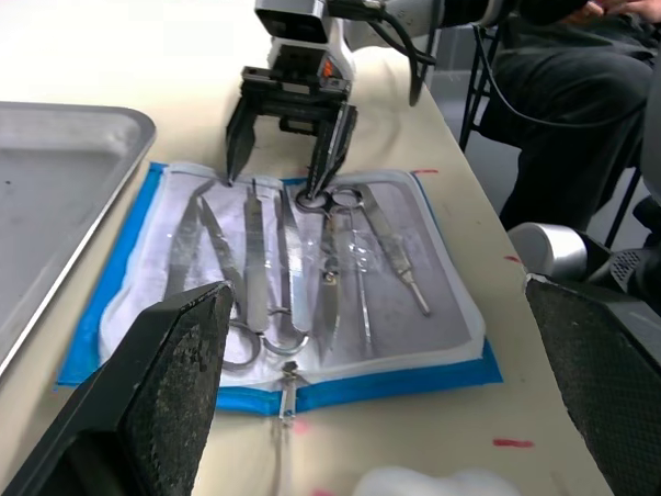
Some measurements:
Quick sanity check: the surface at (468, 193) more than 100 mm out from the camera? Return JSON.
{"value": true}
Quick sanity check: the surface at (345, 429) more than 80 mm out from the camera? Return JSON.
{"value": true}
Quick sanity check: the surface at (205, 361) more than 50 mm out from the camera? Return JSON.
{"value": true}
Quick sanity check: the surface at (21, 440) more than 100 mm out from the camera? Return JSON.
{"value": true}
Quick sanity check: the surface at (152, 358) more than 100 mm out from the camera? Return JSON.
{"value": false}
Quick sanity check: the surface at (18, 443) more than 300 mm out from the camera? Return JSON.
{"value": false}
